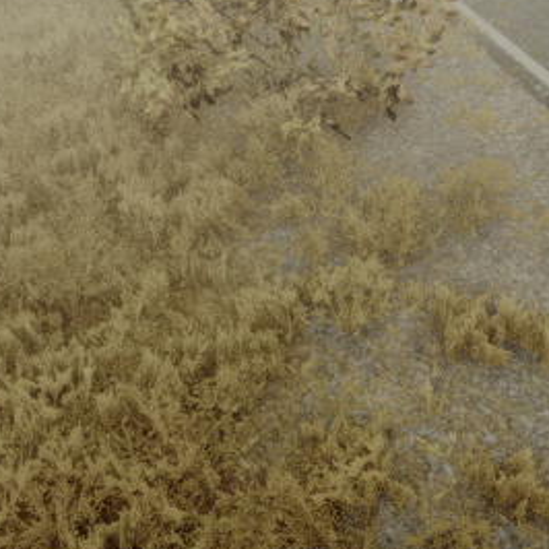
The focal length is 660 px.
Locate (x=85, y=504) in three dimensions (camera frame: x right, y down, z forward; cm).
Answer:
(-109, 125, 400)

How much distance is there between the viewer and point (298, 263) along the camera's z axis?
5.51 meters

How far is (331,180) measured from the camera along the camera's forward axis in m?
5.89

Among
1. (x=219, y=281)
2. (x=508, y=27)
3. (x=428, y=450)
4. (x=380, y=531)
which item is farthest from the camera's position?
(x=508, y=27)

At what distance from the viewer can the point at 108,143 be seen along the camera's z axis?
6.43 metres

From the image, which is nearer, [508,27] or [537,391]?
[537,391]

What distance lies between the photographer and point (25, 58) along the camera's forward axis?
7768 millimetres

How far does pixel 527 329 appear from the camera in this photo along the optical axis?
4872 millimetres

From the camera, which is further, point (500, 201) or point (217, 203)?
point (500, 201)

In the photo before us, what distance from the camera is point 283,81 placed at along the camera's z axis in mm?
6723

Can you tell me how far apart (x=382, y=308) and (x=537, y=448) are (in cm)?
119

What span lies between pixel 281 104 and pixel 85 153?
1985mm

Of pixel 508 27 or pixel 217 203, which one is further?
pixel 508 27

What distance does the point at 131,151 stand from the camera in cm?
598

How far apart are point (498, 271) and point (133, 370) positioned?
2.91m

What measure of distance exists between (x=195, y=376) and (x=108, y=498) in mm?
946

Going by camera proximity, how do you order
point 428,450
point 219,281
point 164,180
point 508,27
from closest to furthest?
1. point 428,450
2. point 219,281
3. point 164,180
4. point 508,27

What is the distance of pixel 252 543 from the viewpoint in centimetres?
411

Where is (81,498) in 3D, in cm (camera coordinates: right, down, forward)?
(-110, 120, 393)

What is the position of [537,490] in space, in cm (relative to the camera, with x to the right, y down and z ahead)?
(136, 107, 401)

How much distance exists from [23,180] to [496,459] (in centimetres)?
443

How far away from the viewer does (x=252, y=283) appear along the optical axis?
5.43 metres

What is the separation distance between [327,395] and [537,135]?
390 centimetres
